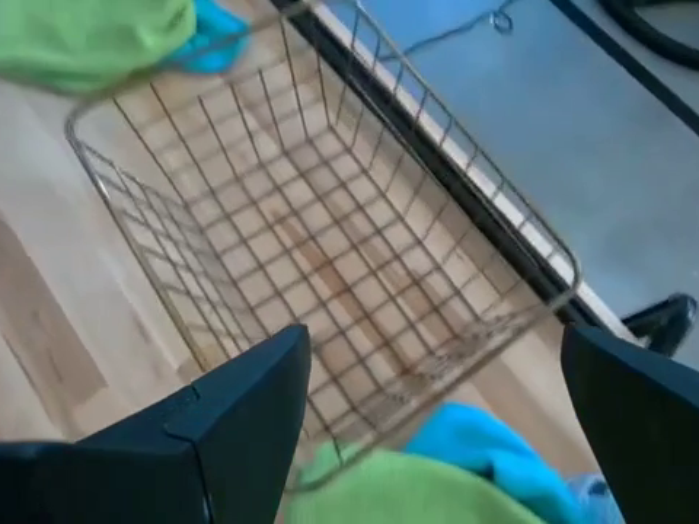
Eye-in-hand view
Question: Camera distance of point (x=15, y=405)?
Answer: Point (x=15, y=405) sits about 14.8 in away.

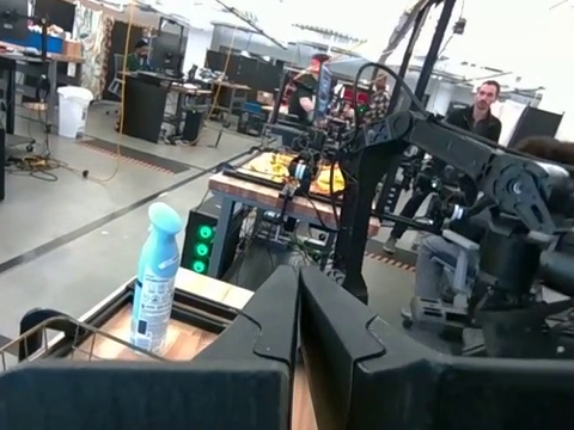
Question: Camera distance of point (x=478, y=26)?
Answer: Point (x=478, y=26) sits about 182.6 in away.

